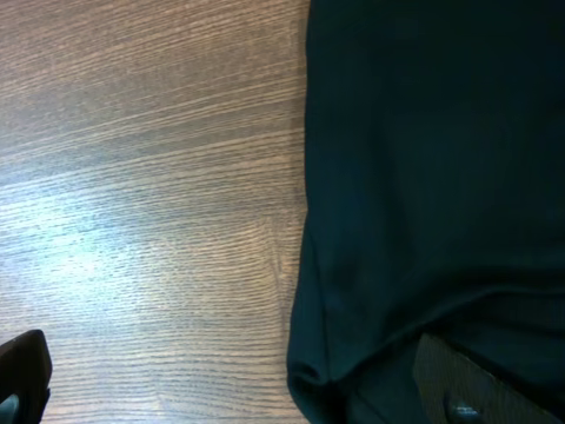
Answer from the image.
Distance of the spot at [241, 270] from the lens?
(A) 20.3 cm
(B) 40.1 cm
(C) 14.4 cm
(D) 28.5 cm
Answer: A
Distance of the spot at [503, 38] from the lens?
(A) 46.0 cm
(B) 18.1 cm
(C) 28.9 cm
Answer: B
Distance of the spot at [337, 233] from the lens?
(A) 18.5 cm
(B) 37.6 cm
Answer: A
